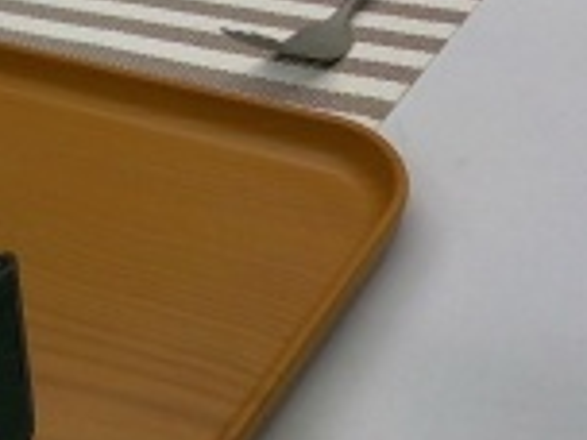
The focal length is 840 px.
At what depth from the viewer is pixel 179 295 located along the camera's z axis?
0.20 m

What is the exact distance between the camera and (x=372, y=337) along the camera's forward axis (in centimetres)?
18.5

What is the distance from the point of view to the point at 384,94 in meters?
0.27

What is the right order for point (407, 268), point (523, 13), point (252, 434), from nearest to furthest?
point (252, 434) → point (407, 268) → point (523, 13)

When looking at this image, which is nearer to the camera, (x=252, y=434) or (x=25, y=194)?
(x=252, y=434)

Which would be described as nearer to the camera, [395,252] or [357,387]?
[357,387]

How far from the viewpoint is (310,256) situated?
0.20m

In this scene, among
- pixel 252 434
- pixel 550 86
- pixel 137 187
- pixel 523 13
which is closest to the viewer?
pixel 252 434

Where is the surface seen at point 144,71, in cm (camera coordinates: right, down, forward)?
(-5.1, -5.1, 29.1)

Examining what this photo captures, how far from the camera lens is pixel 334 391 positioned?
0.573ft

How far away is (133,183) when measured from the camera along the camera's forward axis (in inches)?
9.19

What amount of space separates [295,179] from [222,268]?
0.126 feet

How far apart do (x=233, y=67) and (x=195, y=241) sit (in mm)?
95

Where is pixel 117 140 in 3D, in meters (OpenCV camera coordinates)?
(-0.052, -0.023, 0.252)

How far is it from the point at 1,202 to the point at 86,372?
0.07 metres

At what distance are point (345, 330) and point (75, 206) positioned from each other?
86mm

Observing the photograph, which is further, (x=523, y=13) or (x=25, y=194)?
(x=523, y=13)

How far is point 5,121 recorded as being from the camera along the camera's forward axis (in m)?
0.27

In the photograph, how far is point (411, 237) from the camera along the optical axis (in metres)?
0.21

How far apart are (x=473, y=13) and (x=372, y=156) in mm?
111

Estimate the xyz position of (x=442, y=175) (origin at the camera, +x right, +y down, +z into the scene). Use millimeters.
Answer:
(41, -12, 230)

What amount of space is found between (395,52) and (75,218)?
0.12 m

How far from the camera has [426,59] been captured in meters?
0.28
